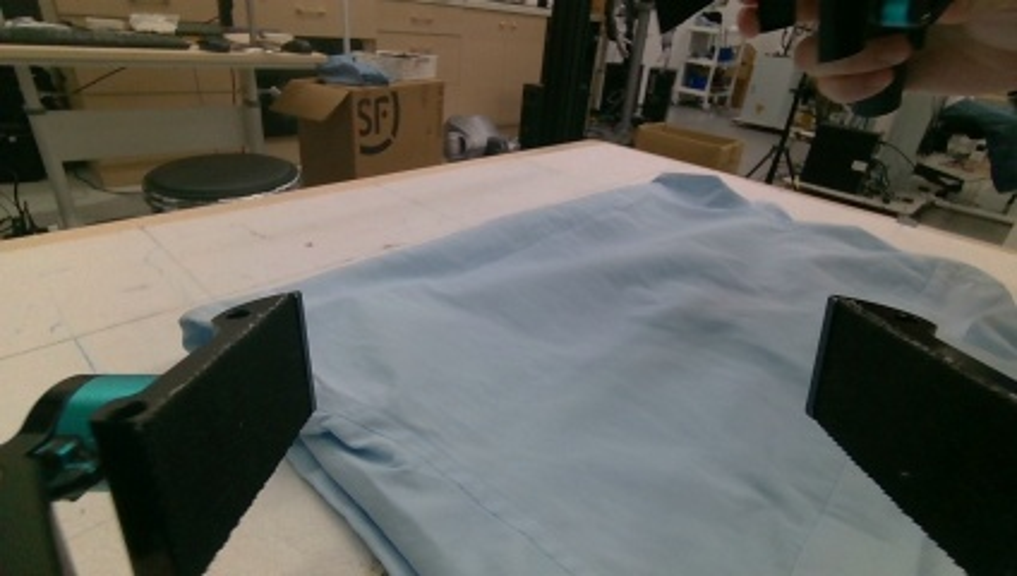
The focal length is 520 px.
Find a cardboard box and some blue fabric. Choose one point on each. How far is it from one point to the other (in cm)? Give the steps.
Cardboard box: at (368, 126), depth ≈ 181.1 cm
Blue fabric: at (560, 428), depth ≈ 22.6 cm
Offset across the image ≈ 80.7 cm
Depth offset = 181.1 - 22.6 = 158.5 cm
Distance = √(offset across the image² + depth offset²) = √(80.7² + 158.5²) = 177.9 cm
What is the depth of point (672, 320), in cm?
30.6
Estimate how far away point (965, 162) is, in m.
3.289
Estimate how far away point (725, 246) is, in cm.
40.1
